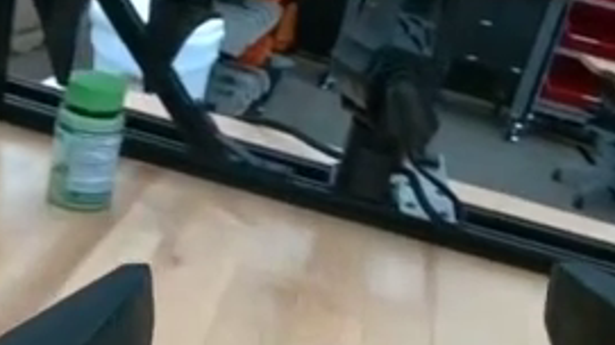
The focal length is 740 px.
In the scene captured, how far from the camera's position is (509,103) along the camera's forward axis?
4666 millimetres

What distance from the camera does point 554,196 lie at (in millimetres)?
3667

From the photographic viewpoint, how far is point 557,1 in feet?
14.450

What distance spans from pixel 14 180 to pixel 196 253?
15.8 cm

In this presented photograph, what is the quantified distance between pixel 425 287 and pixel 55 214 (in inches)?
11.19

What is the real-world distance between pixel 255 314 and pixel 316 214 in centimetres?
18.4

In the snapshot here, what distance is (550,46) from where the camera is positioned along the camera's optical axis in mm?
4474

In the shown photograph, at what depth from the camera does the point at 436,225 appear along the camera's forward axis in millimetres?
650

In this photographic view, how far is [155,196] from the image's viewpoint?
0.597 m

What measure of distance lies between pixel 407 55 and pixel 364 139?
85 mm

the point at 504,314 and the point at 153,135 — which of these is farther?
the point at 153,135

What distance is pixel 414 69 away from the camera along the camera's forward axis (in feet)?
1.983

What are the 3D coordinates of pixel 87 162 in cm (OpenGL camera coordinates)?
(-16.2, 0.8, -53.3)

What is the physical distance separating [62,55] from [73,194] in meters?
0.109

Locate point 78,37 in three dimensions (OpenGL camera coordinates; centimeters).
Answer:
(-16.0, 9.4, -50.2)

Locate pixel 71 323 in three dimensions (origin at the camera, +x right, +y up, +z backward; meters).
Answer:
(-0.027, -0.017, -0.082)

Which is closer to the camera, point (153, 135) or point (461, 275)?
point (461, 275)

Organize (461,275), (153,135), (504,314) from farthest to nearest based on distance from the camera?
1. (153,135)
2. (461,275)
3. (504,314)

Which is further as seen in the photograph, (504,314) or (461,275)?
(461,275)

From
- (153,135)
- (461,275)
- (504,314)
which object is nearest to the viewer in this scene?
(504,314)

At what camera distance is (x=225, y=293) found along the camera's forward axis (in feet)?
1.605

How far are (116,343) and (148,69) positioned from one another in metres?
0.562

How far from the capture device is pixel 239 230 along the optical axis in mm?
579
